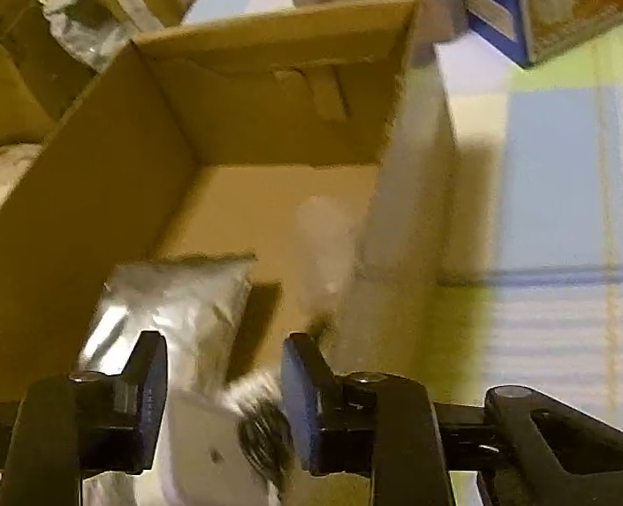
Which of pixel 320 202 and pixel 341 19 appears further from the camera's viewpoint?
pixel 320 202

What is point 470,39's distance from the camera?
532 mm

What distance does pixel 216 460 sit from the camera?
11.59 inches

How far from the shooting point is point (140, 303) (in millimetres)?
365

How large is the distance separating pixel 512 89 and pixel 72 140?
12.66 inches

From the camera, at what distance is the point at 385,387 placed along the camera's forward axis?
0.318ft

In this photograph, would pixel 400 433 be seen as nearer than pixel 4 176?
Yes

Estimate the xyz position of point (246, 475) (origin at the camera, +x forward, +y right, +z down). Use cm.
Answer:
(30.3, -2.9, 10.7)

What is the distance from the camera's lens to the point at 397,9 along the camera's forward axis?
36.1 cm

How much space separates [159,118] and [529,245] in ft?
0.907

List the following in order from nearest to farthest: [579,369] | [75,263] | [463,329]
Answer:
1. [579,369]
2. [463,329]
3. [75,263]

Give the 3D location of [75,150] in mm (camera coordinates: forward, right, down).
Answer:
(393, -148, -64)

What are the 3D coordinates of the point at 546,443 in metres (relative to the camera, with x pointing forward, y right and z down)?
(0.078, 0.030, 0.025)

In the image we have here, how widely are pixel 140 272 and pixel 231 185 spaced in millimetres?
137

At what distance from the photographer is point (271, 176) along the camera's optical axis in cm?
49.0

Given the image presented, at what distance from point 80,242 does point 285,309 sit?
0.445 feet

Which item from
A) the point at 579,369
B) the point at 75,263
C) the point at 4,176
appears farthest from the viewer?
the point at 4,176

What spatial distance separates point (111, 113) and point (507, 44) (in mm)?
308

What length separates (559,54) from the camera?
0.484 meters

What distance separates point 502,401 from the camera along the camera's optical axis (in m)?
0.091

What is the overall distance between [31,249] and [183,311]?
9.7 centimetres

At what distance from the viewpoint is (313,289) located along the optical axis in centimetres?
39.6

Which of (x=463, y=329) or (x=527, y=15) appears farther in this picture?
(x=527, y=15)
